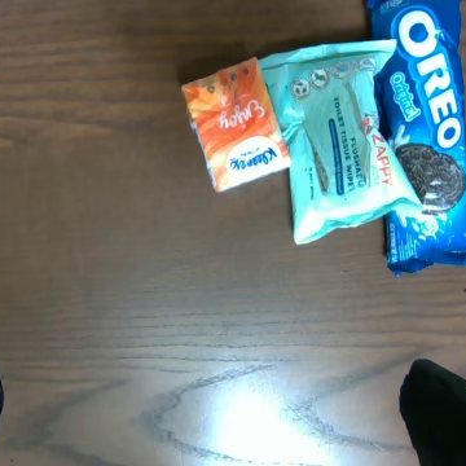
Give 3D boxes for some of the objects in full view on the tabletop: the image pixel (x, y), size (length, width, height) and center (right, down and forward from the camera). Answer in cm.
- light blue plastic packet: [344, 174], [12.2, 7.9, 4.9], [6.9, -6.1, 28.0] cm

